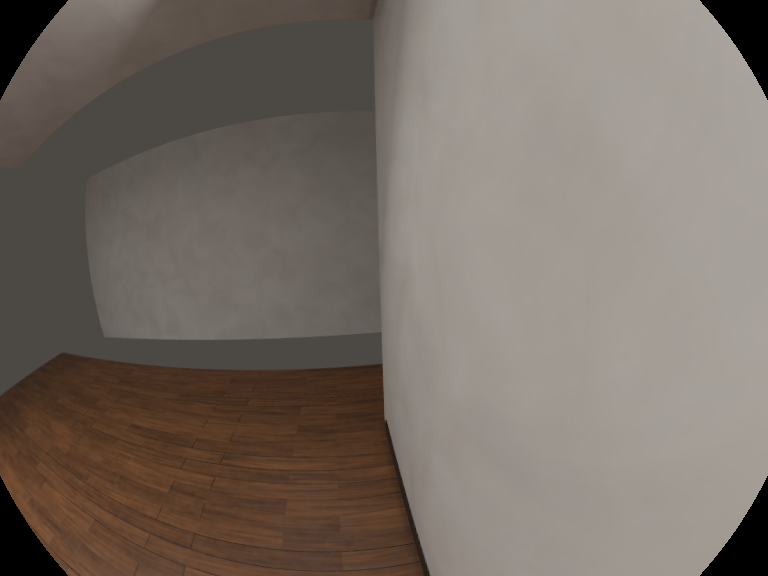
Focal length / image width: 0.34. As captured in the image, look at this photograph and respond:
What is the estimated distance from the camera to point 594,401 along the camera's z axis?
14.9 centimetres

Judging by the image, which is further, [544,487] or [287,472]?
[287,472]

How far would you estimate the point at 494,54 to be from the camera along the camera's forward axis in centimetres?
21.2

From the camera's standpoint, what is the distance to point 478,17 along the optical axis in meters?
0.206

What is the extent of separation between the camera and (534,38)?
0.463 feet

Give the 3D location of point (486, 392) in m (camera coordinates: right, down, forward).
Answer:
(0.152, 0.155, 0.340)

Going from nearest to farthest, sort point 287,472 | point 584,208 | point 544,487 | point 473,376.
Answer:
point 584,208 < point 544,487 < point 473,376 < point 287,472

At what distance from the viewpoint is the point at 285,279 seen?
2.999 m

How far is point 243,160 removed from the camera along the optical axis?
257.3 cm

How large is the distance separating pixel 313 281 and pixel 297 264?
286mm

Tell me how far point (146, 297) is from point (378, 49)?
416.6cm

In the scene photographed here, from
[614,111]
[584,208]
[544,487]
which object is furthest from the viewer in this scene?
[544,487]

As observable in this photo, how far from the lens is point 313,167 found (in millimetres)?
2748

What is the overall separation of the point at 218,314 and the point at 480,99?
361.2 centimetres

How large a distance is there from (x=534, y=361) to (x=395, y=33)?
3.617 feet

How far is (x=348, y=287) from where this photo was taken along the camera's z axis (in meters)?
3.145

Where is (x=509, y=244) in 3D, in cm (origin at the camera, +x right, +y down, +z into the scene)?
(14.8, -5.1, 27.7)

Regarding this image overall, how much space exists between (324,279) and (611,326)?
10.081 feet

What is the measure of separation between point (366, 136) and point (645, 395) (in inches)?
129.63

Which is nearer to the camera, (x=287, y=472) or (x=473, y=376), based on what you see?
(x=473, y=376)

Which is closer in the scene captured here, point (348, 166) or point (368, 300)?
point (348, 166)

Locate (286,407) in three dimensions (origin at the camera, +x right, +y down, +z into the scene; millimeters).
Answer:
(-785, 962, 1820)

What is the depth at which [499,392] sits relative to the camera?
305 millimetres
